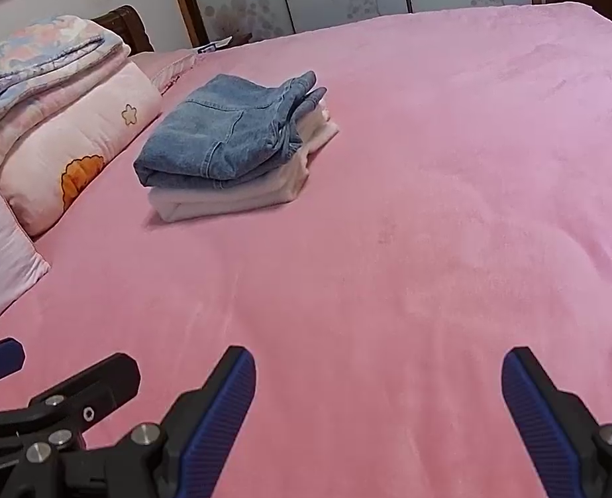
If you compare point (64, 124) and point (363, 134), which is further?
point (64, 124)

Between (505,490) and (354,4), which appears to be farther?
(354,4)

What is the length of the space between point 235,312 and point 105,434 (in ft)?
0.677

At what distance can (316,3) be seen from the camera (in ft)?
6.512

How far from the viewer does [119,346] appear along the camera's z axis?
1.514 feet

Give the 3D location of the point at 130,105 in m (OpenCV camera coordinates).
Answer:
(-0.520, -0.403, 1.047)

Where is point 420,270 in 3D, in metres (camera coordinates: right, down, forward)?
(0.118, 0.023, 0.408)

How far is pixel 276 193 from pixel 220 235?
0.098 m

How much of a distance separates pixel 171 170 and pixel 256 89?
248 millimetres

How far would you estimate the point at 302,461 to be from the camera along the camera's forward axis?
29.7 cm

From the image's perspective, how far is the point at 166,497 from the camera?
0.068 meters

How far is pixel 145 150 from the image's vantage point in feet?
1.981

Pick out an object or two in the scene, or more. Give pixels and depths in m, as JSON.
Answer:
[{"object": "cream garment", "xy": [238, 198], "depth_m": 0.584}]

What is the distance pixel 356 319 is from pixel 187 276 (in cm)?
24.7

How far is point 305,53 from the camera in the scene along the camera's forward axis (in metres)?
1.236

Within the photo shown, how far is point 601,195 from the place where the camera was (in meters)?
0.398

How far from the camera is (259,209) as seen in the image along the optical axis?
1.910 feet
